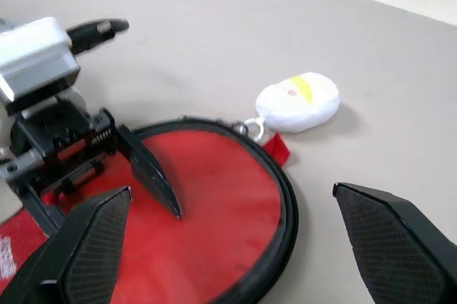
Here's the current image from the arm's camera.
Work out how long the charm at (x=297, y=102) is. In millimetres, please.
About 65 mm
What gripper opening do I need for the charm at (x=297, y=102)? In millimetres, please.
About 45 mm
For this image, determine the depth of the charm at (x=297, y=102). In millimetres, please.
About 257 mm
